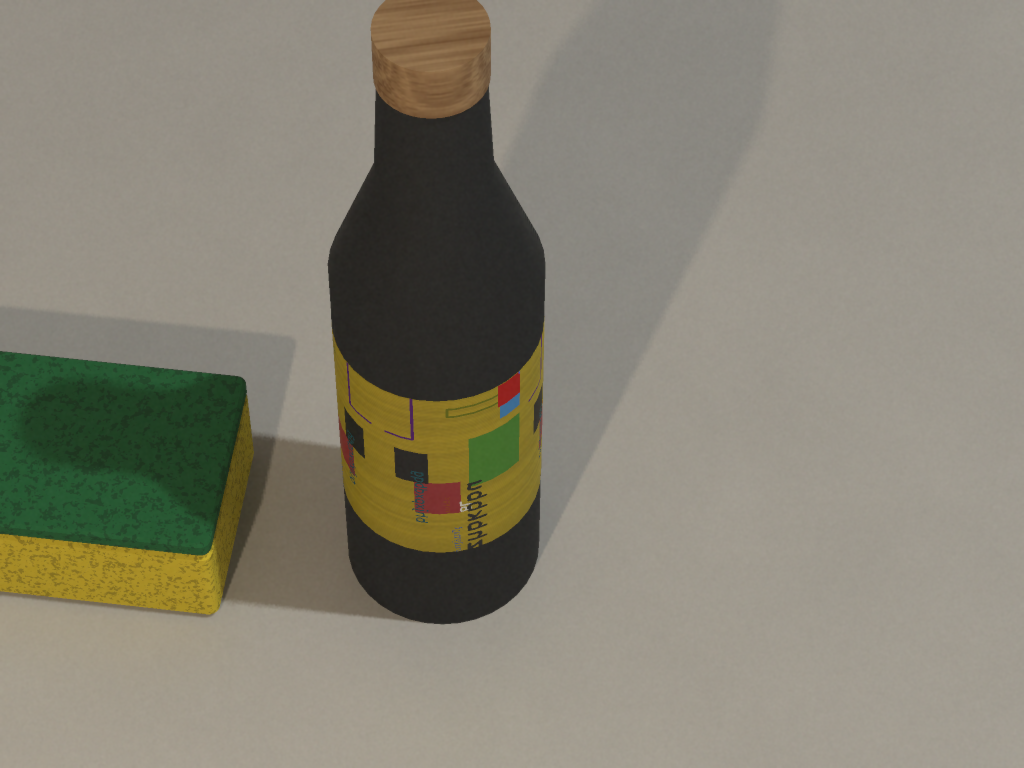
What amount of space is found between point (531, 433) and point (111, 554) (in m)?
0.135

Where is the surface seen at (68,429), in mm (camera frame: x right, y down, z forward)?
(-136, 14, 880)

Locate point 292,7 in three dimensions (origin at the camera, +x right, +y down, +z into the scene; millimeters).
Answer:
(-79, -136, 1042)

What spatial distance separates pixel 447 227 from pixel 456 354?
40 mm

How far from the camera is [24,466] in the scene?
0.871m

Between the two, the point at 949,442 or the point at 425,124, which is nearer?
the point at 425,124

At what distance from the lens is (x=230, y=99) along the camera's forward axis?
101.5 centimetres

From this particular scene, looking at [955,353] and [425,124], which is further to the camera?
[955,353]

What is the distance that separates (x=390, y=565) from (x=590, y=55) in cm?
24.6

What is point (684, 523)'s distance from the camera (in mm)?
908

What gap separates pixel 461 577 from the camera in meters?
0.865

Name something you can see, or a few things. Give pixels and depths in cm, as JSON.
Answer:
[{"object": "bottle", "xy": [438, 333], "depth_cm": 77.2}]

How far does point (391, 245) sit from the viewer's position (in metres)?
0.760

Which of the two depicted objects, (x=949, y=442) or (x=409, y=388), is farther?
(x=949, y=442)

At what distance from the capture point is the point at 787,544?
0.903m

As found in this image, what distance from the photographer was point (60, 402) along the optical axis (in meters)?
0.886

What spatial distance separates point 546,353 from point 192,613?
0.149 metres

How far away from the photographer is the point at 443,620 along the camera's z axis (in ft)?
2.897
